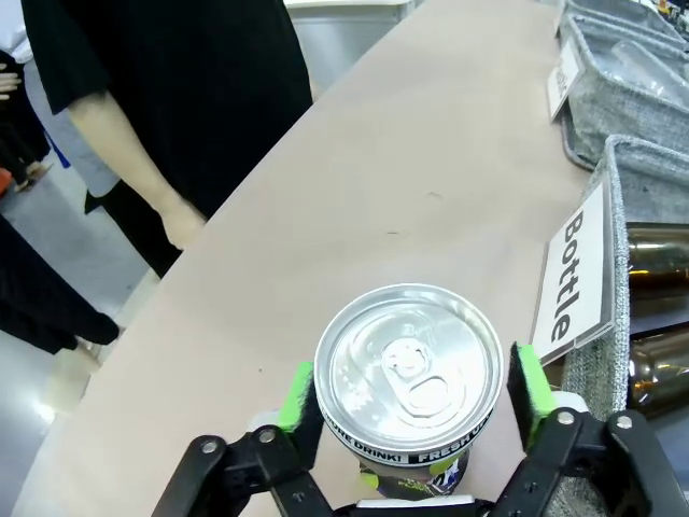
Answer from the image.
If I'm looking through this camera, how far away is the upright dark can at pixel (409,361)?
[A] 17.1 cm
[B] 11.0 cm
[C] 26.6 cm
B
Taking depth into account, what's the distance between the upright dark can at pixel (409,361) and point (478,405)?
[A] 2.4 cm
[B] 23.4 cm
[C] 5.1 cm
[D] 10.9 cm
A
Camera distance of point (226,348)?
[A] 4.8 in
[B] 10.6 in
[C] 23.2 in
B
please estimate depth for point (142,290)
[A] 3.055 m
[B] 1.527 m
B
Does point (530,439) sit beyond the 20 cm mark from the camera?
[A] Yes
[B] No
B
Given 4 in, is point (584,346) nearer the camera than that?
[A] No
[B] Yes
A
